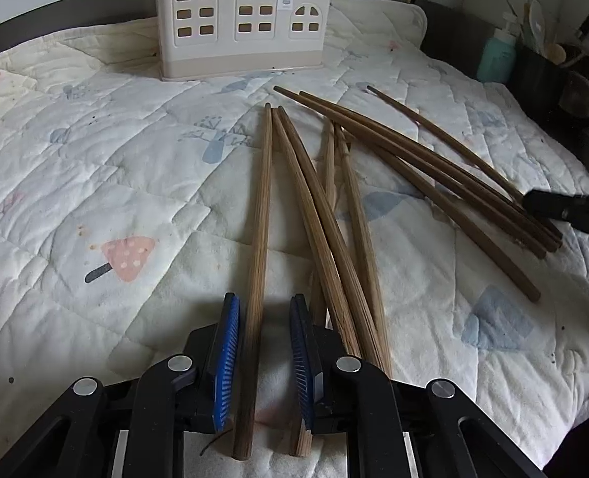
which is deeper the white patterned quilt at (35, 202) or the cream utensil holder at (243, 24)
The cream utensil holder

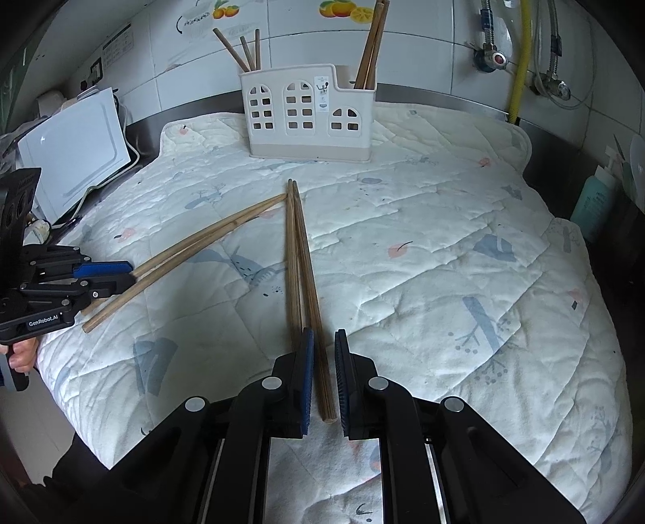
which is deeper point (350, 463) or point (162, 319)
Point (162, 319)

